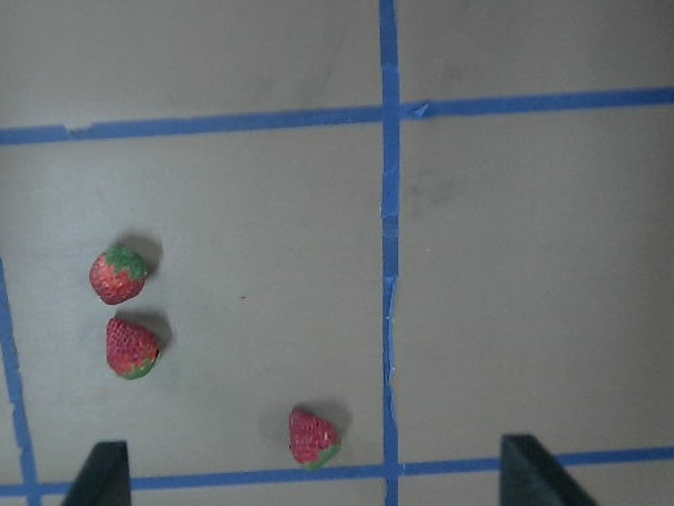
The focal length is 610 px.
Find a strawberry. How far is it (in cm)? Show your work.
Pixel: (313, 437)
Edges: (314, 415), (314, 468)
Apparent size = 468 - 415 = 53 px
Real size ≈ 3.1 cm
Depth = focal length * real size / apparent size = 610 * 3.1 / 53 = 35.7 cm
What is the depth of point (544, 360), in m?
0.392
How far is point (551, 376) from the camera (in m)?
0.395
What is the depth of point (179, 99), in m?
0.352
